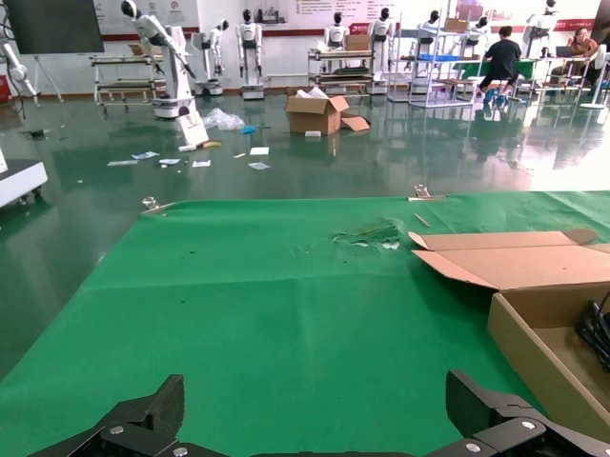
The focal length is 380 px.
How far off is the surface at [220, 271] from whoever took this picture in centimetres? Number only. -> 56
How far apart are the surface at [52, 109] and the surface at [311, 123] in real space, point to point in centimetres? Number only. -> 377
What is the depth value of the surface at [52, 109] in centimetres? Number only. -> 512
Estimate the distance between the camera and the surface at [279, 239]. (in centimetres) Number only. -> 65
